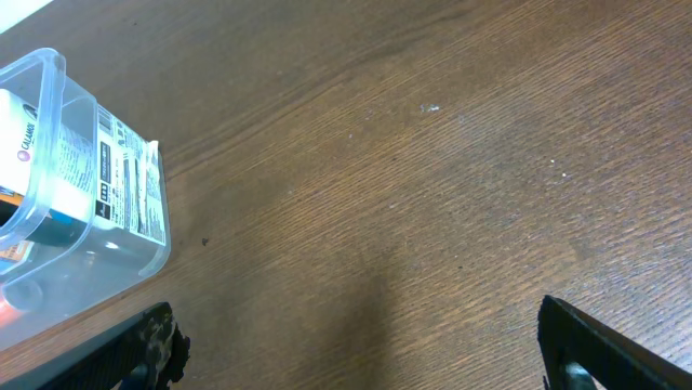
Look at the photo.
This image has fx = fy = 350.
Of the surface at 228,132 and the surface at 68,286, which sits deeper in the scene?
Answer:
surface at 228,132
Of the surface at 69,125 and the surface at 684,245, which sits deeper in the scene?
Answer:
surface at 69,125
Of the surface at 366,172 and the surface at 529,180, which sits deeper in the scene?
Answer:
surface at 366,172
